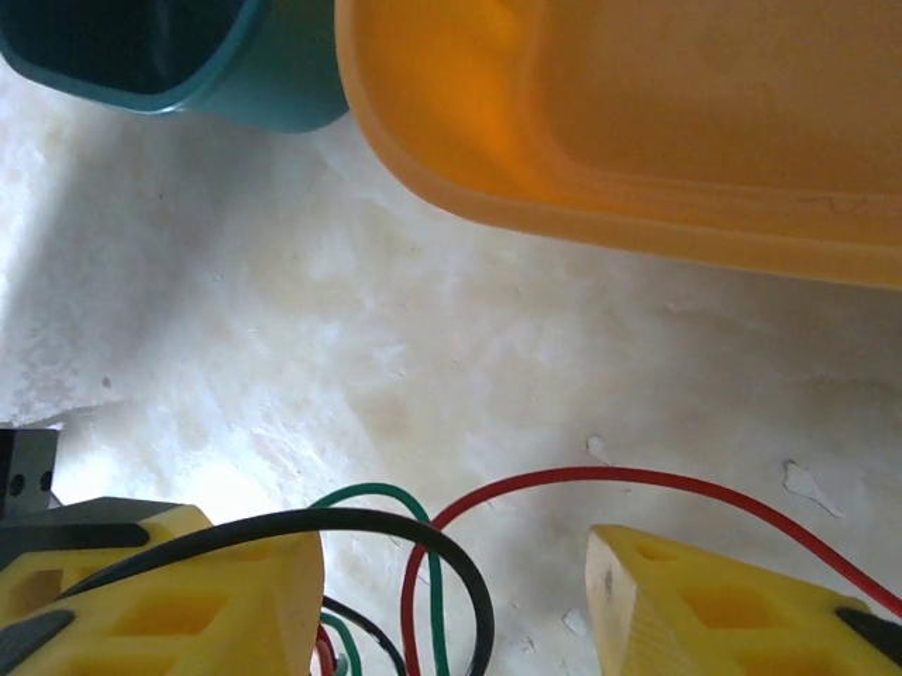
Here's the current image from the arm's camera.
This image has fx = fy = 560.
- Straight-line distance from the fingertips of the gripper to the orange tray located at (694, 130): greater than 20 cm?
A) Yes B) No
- B)
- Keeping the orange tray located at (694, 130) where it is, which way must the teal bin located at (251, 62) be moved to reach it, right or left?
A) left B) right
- B)
